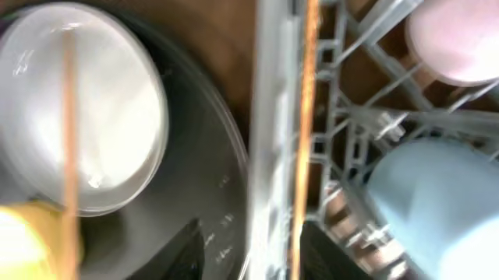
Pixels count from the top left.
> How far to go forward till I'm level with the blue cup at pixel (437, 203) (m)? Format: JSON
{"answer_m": 0.021}
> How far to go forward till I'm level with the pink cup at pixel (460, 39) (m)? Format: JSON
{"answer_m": 0.066}
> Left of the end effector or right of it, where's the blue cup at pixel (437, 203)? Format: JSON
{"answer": "right"}
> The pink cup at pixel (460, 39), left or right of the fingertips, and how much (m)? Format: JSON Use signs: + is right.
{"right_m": 0.108}
